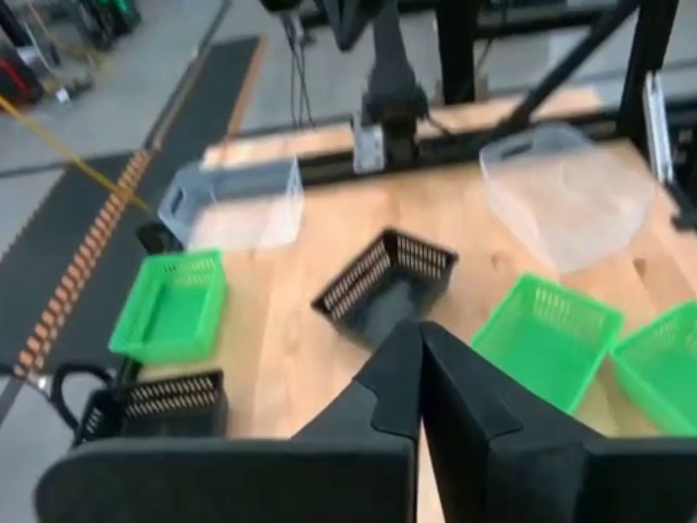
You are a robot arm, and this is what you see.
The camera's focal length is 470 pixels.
### If I'm looking through this camera, how far away is the point at <376, 179>?
0.788 m, roughly.

### What depth does the camera see the point at <389, 111> at?
0.693 m, roughly.

### Which has the larger depth value, the point at <555, 166> or the point at <228, 427>?
The point at <555, 166> is the farther one.

### Report the depth value at the point at <7, 404>.
1.723 m.

### camera to the point at <516, 356> distance pls
Roughly 0.508 m from the viewpoint.

### In this picture, how far from the camera is the point at <677, 244>?
It's roughly 0.566 m from the lens.

